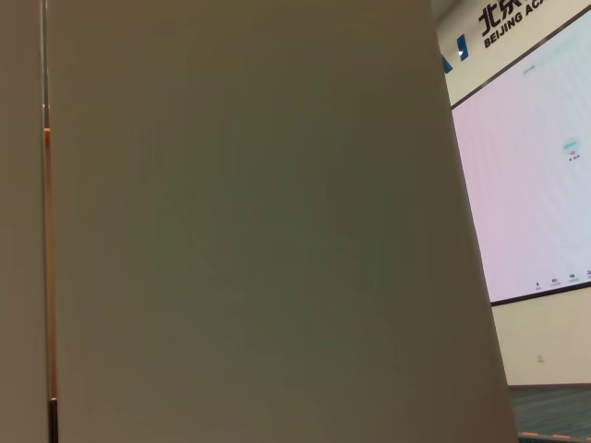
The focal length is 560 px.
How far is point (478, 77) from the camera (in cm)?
372.8
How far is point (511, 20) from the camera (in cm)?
348.5
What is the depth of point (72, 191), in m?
0.414
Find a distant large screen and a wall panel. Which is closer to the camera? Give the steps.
Distant large screen: pixel (536, 175), depth ~ 336.6 cm
Wall panel: pixel (239, 222), depth ~ 45.3 cm
Comparison: 45.3 < 336.6
Closer to the camera: wall panel
